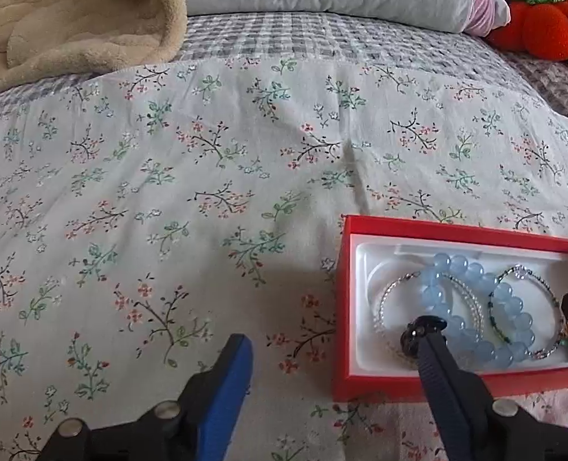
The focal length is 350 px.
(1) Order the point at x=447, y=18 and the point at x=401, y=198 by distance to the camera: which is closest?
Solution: The point at x=401, y=198.
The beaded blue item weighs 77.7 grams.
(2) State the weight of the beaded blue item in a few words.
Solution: 77.7 grams
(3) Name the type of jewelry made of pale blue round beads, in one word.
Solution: Bracelet
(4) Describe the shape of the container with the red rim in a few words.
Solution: Rectangular with straight sides
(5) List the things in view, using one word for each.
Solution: Box, bracelets, sheet, gripper
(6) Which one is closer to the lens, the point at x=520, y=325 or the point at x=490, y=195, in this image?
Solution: The point at x=520, y=325.
